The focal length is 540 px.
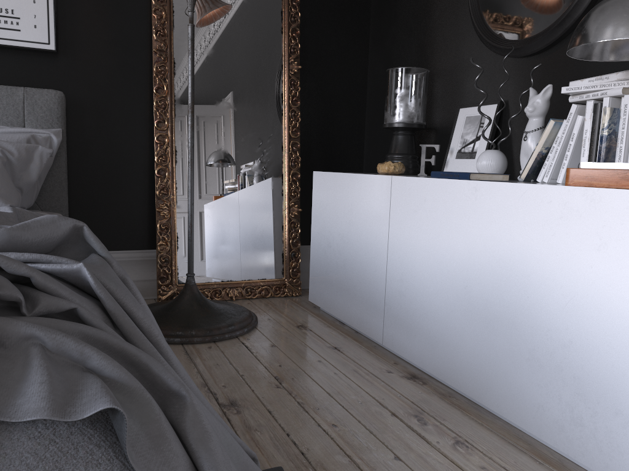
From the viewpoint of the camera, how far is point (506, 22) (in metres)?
2.74

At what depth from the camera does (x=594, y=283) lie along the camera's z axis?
63.2 inches

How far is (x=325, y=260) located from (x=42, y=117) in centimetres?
182

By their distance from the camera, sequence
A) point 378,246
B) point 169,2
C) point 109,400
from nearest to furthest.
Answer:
point 109,400
point 378,246
point 169,2

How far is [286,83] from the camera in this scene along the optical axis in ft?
12.2

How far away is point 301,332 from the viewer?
303 cm

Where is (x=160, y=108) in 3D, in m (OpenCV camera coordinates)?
(-0.96, -0.86, 3.38)

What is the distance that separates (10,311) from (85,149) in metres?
2.55

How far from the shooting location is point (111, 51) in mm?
3344

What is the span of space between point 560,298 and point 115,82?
286 cm

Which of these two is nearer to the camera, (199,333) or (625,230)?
(625,230)

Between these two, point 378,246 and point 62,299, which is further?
point 378,246

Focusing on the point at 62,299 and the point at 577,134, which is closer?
the point at 62,299

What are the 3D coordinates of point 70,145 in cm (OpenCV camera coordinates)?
(-149, -62, 333)

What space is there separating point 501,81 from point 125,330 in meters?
2.37

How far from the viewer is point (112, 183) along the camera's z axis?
3458mm

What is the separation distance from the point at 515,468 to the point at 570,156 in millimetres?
1149

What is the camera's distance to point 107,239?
3.50m

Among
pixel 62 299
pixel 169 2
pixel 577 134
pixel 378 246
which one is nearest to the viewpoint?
pixel 62 299

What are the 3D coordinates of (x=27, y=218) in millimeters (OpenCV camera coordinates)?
(-1170, -113, 2224)

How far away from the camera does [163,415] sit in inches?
42.0

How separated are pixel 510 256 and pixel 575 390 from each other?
19.1 inches

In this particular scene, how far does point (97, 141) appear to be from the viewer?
11.1 feet
